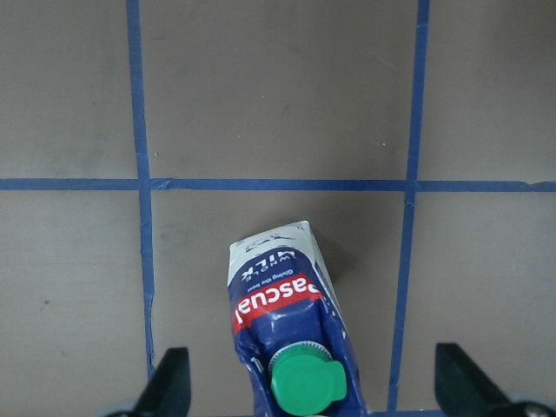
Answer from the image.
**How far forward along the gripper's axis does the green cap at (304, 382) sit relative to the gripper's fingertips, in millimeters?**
24

